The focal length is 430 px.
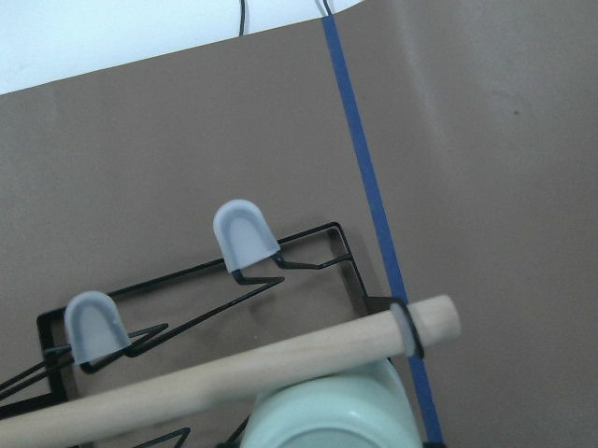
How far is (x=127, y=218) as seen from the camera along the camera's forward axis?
1.096ft

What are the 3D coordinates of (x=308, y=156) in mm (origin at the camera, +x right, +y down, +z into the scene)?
(8, -54, 334)

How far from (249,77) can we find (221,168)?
78mm

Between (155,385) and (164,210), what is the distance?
0.21m

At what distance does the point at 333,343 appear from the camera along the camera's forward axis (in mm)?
133

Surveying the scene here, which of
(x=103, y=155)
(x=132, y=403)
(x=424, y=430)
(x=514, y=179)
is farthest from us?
(x=103, y=155)

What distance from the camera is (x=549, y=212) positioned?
31.5 cm

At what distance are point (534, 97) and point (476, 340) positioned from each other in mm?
189

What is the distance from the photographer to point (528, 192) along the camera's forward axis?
318 mm

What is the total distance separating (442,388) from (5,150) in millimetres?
383

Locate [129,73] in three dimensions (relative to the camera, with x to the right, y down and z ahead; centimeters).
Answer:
(-13.9, -12.5, 35.5)

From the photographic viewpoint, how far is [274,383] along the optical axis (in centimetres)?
13.4

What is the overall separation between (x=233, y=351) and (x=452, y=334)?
0.681 ft

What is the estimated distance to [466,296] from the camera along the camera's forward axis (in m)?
0.31

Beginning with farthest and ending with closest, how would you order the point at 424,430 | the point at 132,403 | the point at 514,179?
the point at 514,179
the point at 424,430
the point at 132,403

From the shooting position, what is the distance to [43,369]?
31.3 cm

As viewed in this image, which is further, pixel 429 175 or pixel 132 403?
pixel 429 175

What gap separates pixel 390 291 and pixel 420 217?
5.9cm

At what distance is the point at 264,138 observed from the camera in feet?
1.11

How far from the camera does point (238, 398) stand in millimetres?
136

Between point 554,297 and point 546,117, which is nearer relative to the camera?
point 554,297

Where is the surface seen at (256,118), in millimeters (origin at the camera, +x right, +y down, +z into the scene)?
(-33, -85, 342)

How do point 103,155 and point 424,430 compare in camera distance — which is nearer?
point 424,430
